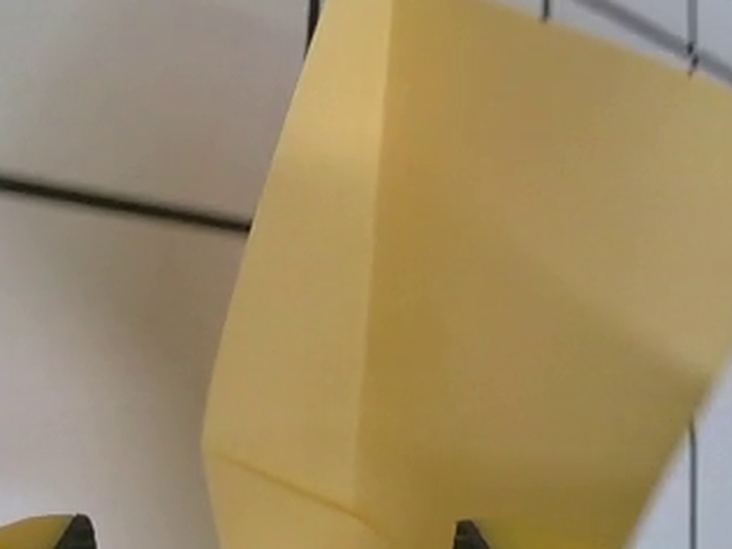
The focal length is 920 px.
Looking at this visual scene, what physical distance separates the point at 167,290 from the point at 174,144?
3.2 cm

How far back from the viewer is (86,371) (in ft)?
0.59

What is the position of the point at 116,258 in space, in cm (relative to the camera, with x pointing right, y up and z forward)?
(-5.1, 0.3, 18.5)

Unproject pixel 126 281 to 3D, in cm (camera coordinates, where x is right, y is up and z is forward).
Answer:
(-5.0, -0.1, 18.6)

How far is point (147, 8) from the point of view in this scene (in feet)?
0.63

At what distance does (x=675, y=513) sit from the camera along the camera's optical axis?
1.135 ft

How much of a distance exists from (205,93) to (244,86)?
1.2 centimetres

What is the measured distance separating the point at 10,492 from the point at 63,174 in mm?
62

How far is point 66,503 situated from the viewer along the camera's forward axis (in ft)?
0.57

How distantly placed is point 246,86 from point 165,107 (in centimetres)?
2.4

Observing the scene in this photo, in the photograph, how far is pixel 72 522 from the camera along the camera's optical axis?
0.288 ft

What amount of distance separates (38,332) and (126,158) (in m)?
0.04

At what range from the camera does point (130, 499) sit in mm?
186

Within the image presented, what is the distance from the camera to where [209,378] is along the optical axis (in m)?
0.20

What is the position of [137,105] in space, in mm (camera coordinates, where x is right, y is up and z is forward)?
(-48, 36, 189)

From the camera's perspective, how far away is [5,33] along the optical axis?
168mm

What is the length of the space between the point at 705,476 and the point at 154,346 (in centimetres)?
25.2

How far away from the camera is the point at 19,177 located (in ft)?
0.56
